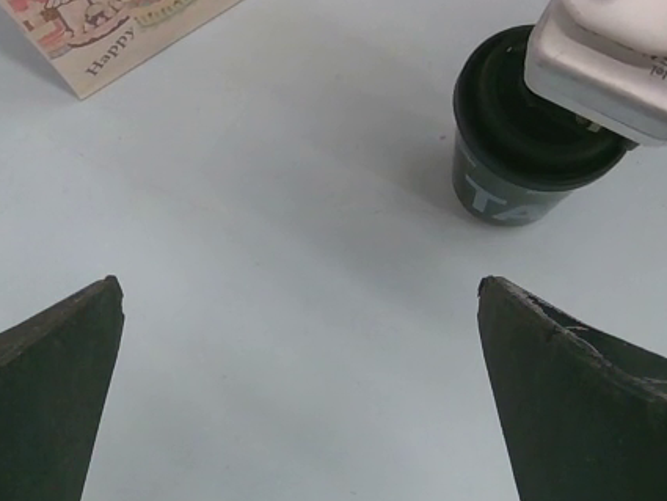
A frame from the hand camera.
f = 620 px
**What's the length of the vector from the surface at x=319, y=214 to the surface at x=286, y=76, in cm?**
11.1 cm

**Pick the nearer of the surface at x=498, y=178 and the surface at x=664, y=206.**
the surface at x=498, y=178

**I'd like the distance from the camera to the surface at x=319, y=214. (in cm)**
39.3 cm

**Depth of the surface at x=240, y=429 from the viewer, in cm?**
34.8 cm

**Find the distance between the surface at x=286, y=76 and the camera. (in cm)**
43.1 cm

